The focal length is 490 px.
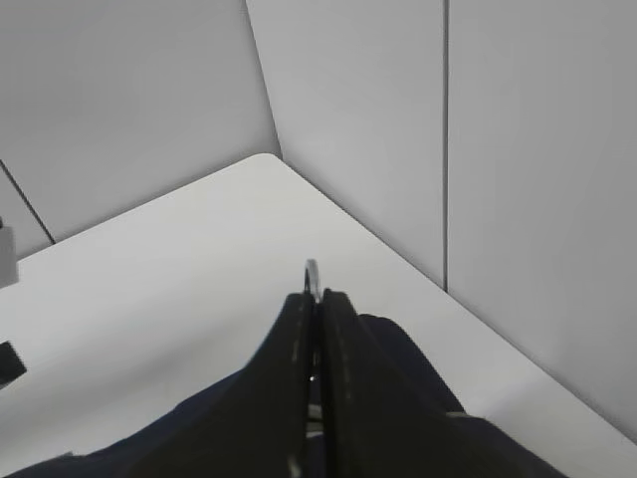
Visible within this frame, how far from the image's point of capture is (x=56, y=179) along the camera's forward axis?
25.17 inches

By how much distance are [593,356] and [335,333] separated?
1.082 feet

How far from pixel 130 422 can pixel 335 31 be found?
40.6 centimetres

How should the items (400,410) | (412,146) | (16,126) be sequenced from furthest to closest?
(16,126) > (412,146) > (400,410)

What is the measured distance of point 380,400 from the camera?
0.07 meters

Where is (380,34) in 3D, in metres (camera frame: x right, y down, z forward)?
(0.050, -0.156, 0.410)

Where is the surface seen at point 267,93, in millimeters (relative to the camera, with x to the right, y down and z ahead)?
(-80, -191, 731)

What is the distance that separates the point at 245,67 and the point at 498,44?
0.46m

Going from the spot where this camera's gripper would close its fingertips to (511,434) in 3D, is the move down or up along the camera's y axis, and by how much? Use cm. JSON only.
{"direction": "down", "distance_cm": 13.5}

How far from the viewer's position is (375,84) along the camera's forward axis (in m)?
0.45

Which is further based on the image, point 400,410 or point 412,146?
point 412,146

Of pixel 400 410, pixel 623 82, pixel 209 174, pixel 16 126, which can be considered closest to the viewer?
pixel 400 410

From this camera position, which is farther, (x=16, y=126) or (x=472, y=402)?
(x=16, y=126)

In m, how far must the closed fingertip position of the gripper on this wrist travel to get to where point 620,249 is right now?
0.25

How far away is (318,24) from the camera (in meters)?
0.50

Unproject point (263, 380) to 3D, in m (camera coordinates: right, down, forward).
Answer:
(-0.009, 0.026, 0.079)

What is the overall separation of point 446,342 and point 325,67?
0.30 metres

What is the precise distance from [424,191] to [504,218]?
0.09 m

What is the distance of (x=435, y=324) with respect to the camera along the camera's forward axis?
1.509ft

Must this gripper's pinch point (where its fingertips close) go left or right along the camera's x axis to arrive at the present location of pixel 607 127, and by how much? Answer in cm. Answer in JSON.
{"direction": "right", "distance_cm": 15.6}

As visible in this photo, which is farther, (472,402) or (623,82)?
(472,402)

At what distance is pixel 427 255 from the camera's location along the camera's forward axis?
49.8cm

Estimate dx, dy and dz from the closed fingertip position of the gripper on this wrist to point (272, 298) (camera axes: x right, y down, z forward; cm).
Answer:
(-5.1, 5.8, 40.5)

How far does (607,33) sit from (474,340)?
11.00 inches

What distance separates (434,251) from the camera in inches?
19.03

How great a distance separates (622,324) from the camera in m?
0.32

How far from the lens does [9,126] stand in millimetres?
578
